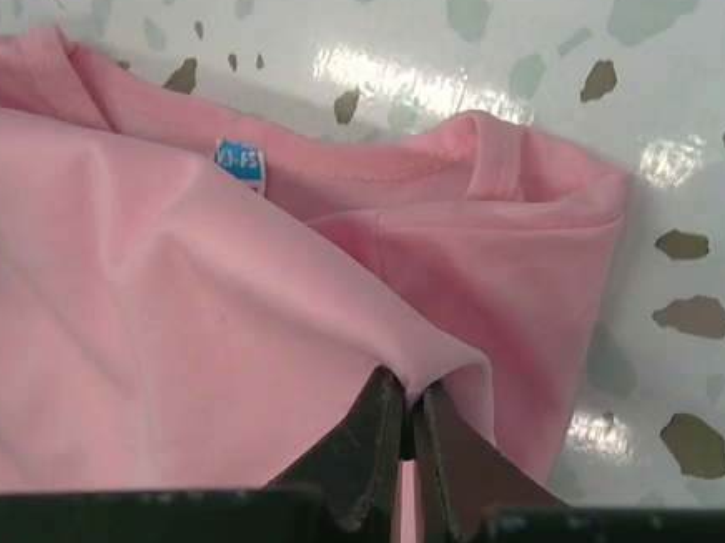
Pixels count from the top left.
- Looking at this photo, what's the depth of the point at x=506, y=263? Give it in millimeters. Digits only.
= 178
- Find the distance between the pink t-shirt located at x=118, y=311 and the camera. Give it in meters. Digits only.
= 0.209
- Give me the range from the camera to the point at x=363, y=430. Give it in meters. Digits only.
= 0.102
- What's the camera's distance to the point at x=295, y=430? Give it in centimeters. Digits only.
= 18.3
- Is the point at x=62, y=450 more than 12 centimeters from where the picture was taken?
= Yes.
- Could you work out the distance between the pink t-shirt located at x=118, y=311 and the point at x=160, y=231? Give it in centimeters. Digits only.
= 4.2
